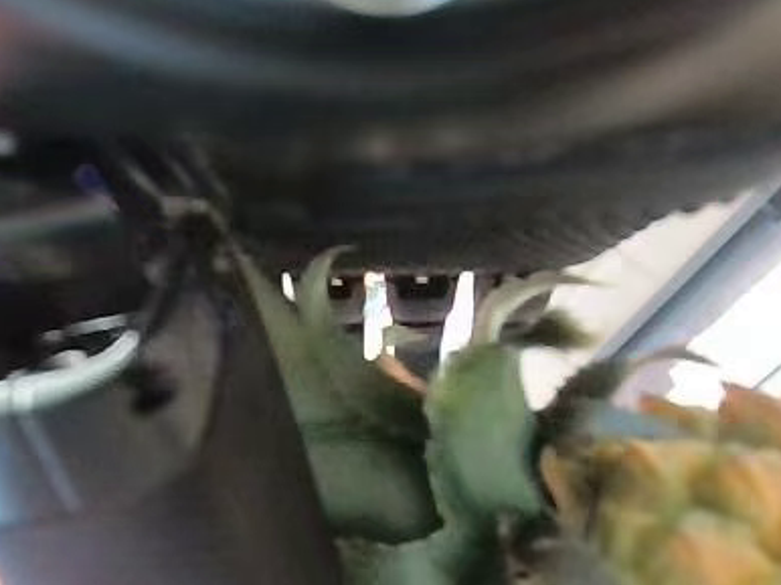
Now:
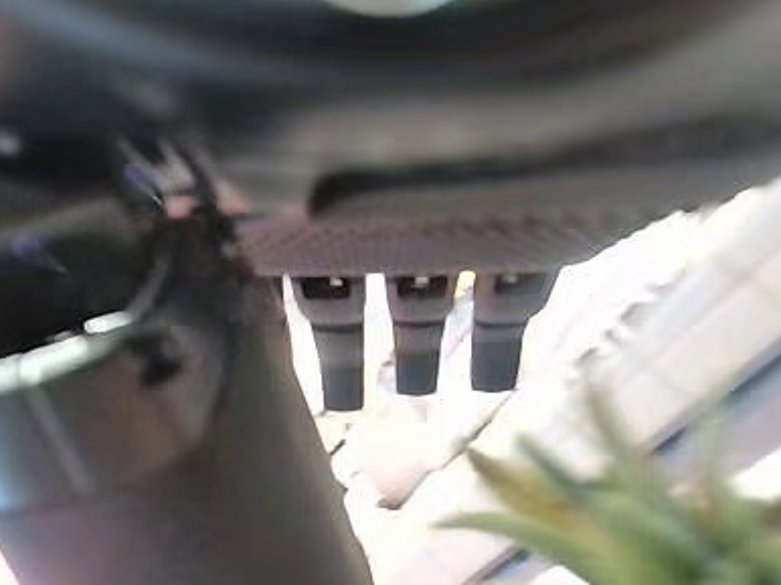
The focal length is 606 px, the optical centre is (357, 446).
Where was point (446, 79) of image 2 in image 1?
on the gripper
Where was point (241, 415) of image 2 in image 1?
on the gripper
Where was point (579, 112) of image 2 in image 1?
on the gripper
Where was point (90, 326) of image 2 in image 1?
moved
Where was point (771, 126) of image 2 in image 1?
on the gripper
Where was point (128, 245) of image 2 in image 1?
on the gripper
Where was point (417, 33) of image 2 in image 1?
on the gripper
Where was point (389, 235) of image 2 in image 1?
on the gripper
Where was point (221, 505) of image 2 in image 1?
on the gripper
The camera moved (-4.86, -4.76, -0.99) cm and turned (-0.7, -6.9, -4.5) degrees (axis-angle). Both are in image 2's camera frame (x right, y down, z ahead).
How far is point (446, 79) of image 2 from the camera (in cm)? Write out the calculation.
Match in image 1: it moves with the camera, so can't triangulate
Depth by eye ≈ 4.5 cm
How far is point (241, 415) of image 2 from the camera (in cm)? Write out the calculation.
Match in image 1: it moves with the camera, so can't triangulate
Depth by eye ≈ 6.6 cm
